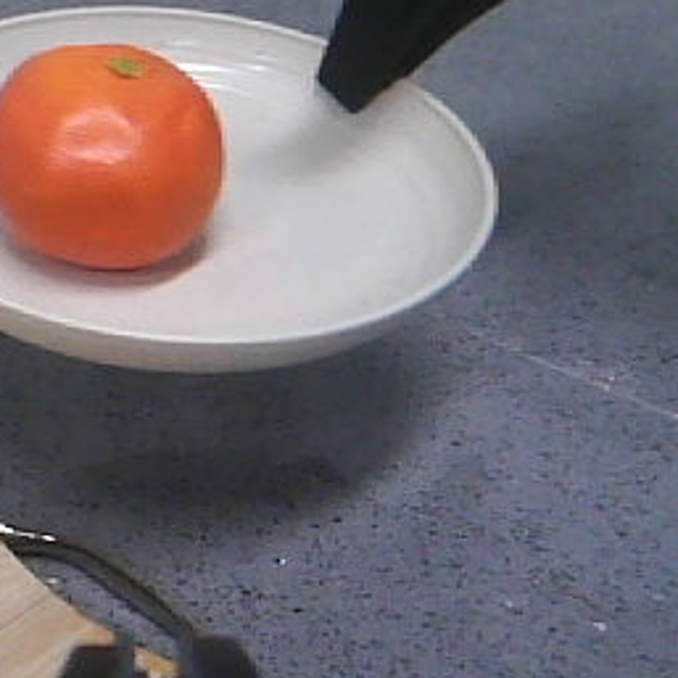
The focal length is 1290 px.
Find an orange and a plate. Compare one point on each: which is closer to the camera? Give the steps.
Orange: at (101, 141), depth ≈ 35.7 cm
Plate: at (352, 212), depth ≈ 42.6 cm
Depths: 35.7 < 42.6
Closer: orange
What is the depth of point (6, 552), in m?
0.377
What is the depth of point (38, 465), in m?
0.436
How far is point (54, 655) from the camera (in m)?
0.346
